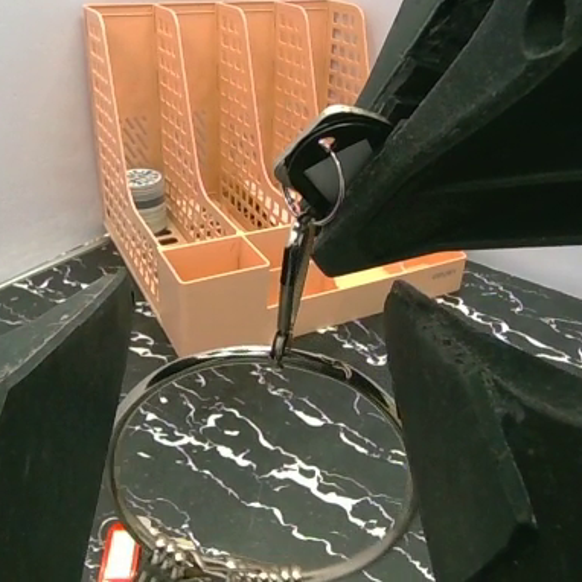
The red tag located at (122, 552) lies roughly 30 centimetres from the fingertips.
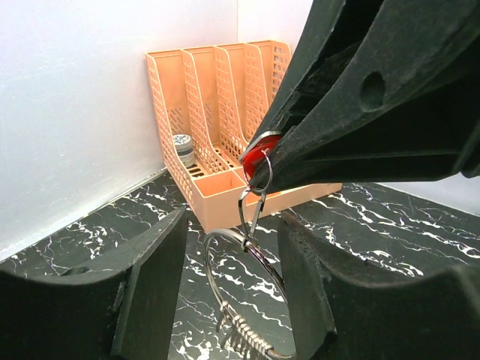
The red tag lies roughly 4 centimetres from the fingertips.
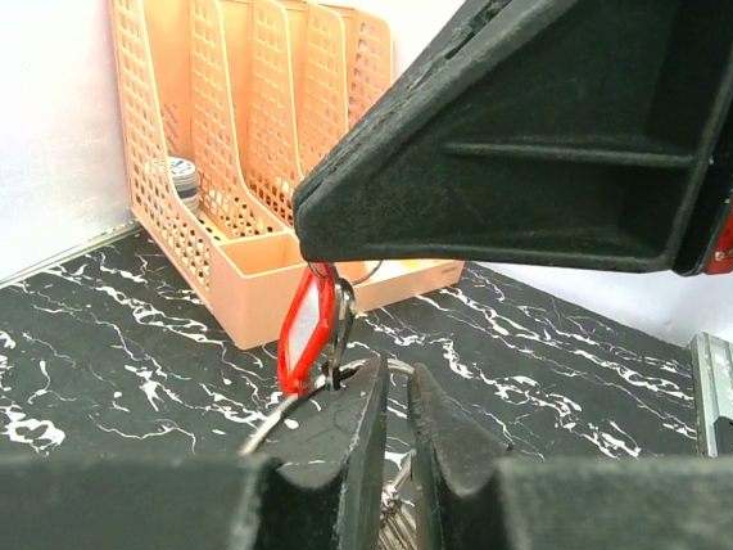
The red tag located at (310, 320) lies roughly 4 centimetres from the fingertips.
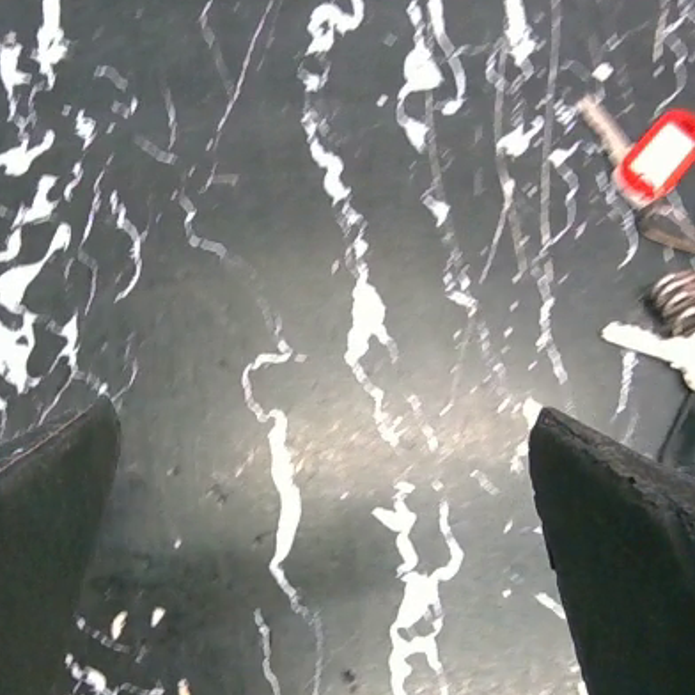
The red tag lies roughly 21 centimetres from the fingertips.
